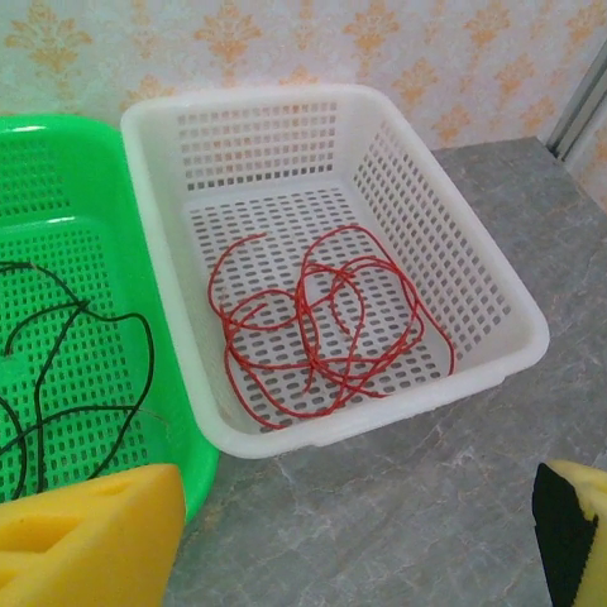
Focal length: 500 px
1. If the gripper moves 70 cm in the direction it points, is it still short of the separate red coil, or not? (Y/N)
N
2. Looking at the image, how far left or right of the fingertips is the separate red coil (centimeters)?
left by 1.4 cm
